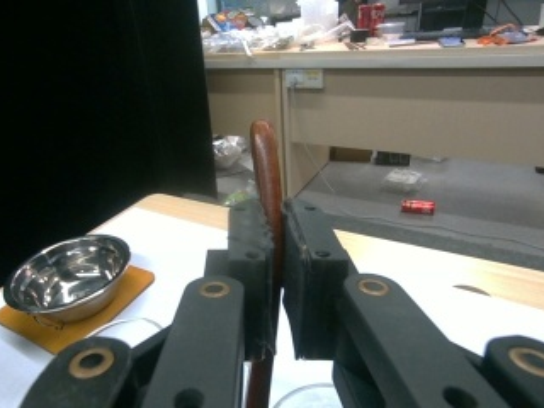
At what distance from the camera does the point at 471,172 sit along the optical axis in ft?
7.161

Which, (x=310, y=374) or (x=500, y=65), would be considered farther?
(x=500, y=65)

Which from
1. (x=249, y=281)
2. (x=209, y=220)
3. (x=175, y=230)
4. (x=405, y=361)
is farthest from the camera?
(x=209, y=220)

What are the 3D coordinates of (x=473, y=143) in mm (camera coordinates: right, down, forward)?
(770, -232, 1495)

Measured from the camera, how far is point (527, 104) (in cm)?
135.3

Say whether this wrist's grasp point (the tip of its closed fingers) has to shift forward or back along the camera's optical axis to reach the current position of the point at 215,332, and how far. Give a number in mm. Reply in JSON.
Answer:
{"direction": "back", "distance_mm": 55}

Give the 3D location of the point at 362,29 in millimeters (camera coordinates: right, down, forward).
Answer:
(411, -799, 1734)

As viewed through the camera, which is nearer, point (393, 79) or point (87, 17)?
point (87, 17)

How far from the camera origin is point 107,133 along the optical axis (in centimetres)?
115.0

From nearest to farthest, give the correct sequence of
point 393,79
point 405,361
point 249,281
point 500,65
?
point 405,361, point 249,281, point 500,65, point 393,79

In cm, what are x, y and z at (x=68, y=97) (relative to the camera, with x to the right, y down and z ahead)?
(-58.2, -30.5, 100.6)

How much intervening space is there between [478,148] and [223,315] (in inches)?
65.29

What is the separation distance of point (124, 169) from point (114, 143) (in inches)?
3.92

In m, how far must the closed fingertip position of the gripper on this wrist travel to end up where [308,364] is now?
0.261

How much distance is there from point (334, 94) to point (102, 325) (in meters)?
1.457

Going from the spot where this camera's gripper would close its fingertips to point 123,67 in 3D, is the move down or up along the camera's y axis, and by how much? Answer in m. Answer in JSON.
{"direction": "up", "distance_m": 0.450}

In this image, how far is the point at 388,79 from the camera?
59.14 inches

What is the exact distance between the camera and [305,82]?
1.654 m

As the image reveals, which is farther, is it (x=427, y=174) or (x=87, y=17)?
(x=427, y=174)

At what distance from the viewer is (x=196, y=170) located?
5.058 ft

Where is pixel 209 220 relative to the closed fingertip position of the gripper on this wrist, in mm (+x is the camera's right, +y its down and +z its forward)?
(-102, 20, 493)

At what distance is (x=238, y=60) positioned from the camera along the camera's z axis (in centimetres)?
172.1

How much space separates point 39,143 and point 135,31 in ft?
1.606

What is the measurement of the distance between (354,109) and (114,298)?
1.420 meters

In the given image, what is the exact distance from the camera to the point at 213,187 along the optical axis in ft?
5.528

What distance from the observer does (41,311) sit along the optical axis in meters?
0.336

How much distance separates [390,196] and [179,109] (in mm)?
1183
